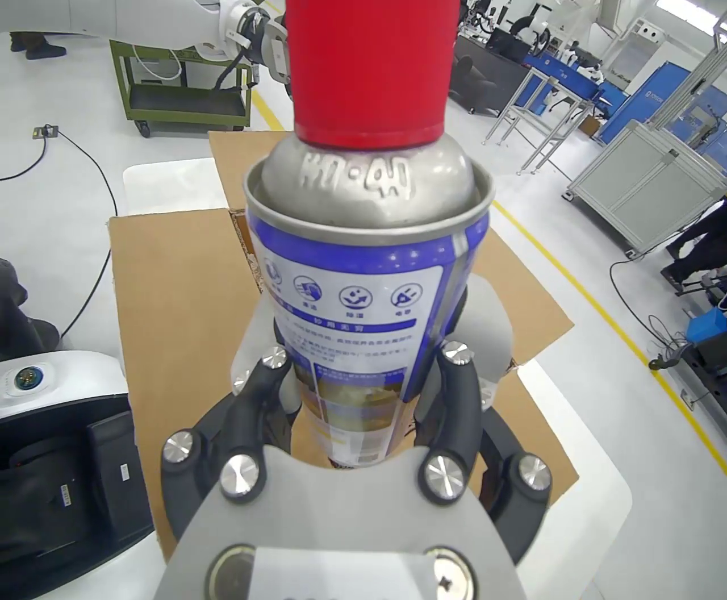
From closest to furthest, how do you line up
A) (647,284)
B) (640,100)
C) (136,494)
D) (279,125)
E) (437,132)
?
(437,132) → (136,494) → (279,125) → (647,284) → (640,100)

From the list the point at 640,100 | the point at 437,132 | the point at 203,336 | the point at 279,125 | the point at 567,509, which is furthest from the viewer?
the point at 640,100

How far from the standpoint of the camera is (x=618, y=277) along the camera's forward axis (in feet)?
7.515

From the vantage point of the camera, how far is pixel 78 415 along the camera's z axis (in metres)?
0.492

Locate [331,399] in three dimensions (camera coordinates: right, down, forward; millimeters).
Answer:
(-10, 37, 94)

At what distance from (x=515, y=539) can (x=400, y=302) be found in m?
0.058

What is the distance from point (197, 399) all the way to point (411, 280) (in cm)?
21.4

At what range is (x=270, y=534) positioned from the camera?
5.0 centimetres

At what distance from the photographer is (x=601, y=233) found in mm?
2709

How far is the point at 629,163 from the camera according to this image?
237.5cm

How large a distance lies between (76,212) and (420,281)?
1527 mm

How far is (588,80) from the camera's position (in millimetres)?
2309

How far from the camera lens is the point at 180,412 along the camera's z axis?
0.636 ft

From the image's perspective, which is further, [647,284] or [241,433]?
[647,284]

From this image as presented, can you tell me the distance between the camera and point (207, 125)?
62.32 inches

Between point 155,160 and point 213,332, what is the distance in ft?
5.064

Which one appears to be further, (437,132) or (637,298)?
(637,298)

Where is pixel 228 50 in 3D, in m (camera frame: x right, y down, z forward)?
(-0.188, -0.347, 0.362)

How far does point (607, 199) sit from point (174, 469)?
12.490 feet

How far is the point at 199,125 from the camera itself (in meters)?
1.567

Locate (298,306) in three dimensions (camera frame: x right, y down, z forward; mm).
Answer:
(-16, 4, 70)

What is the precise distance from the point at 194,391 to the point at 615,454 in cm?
194.2

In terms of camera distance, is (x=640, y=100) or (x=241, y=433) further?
(x=640, y=100)
